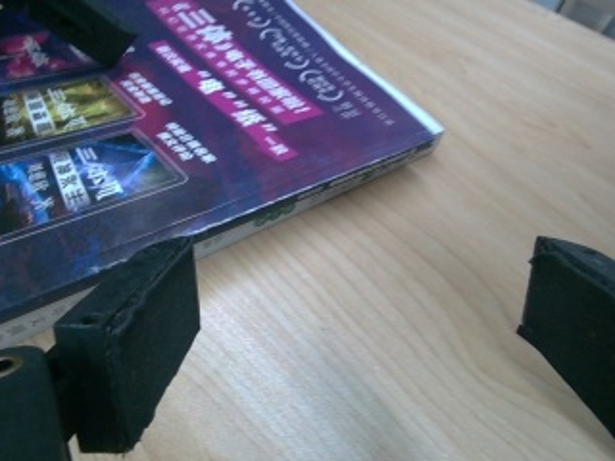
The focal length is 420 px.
**Question:** Where along the depth axis is pixel (283, 173), counting from the camera? No need to be exact.
**Answer:** Roughly 0.17 m.

**Question:** Given pixel (225, 191) and pixel (75, 423), return the one closer to the camera.
**Answer:** Pixel (75, 423).

**Question:** What is the distance between the camera and pixel (133, 227)? No need to be exact.
**Answer:** Roughly 0.15 m.

